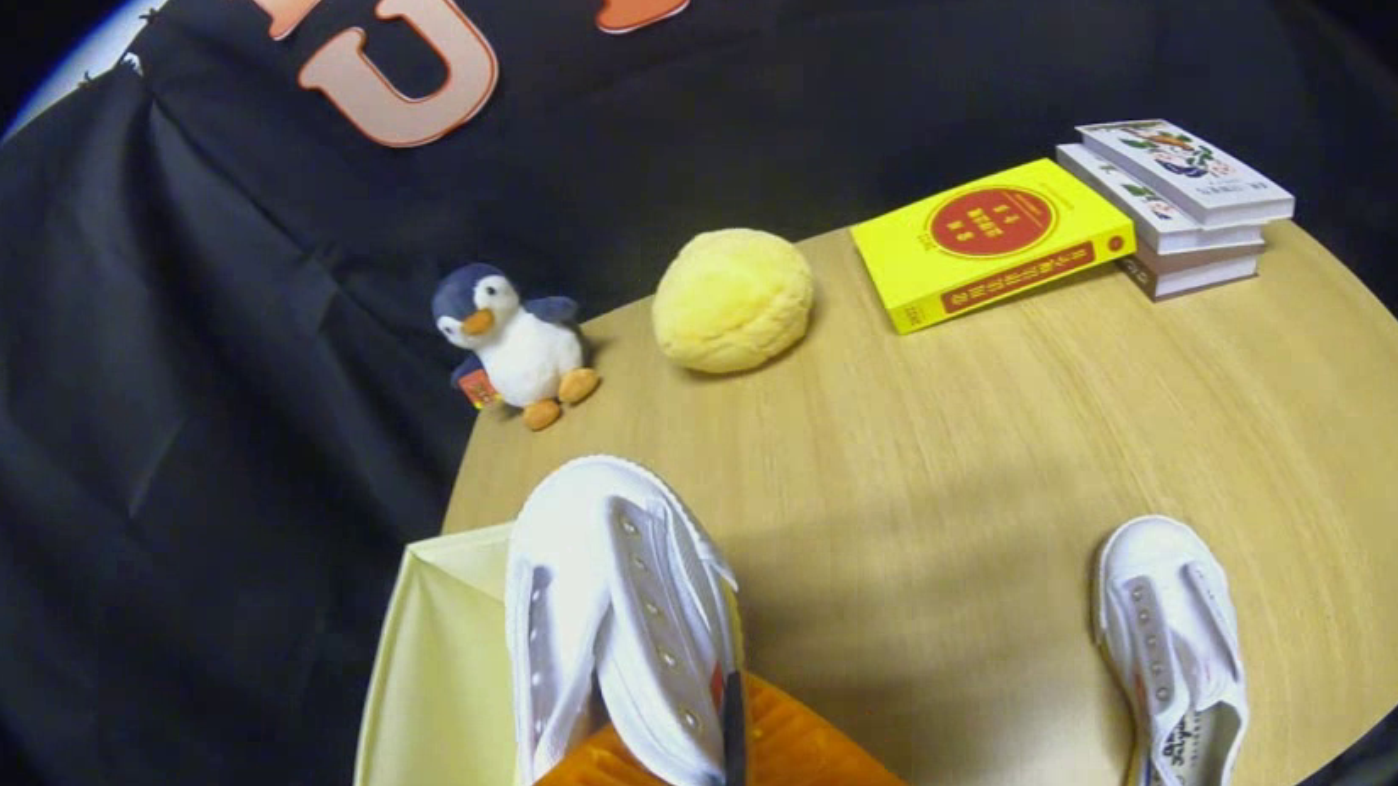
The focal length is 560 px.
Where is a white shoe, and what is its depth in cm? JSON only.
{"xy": [1165, 619], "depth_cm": 21.7}
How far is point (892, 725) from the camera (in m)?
0.30
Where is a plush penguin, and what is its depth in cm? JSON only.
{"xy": [526, 343], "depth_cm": 58.9}
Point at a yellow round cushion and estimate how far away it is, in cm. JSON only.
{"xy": [736, 292], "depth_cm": 47.6}
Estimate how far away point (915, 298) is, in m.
0.46
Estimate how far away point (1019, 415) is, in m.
0.39
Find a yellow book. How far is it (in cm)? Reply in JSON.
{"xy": [1014, 229], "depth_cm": 43.4}
